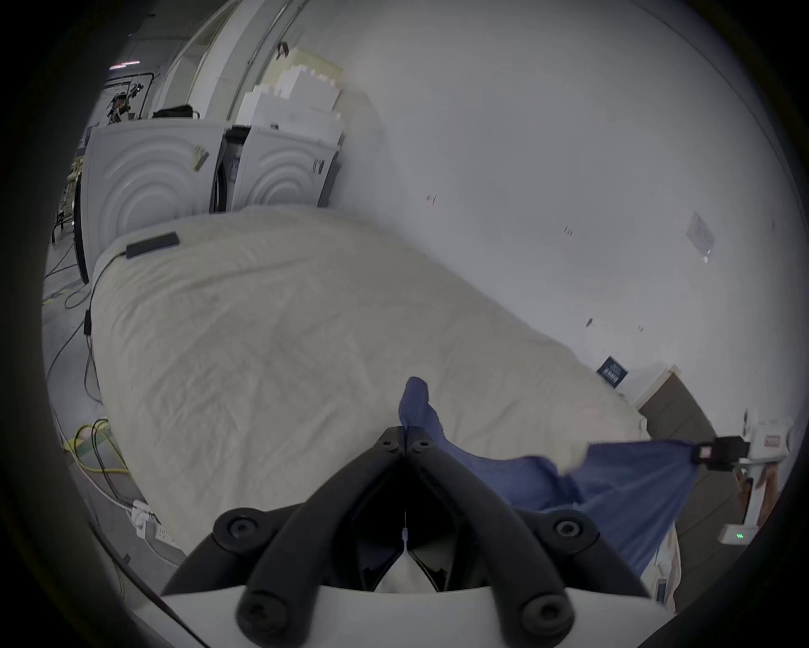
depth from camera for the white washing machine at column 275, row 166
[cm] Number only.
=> 80.2
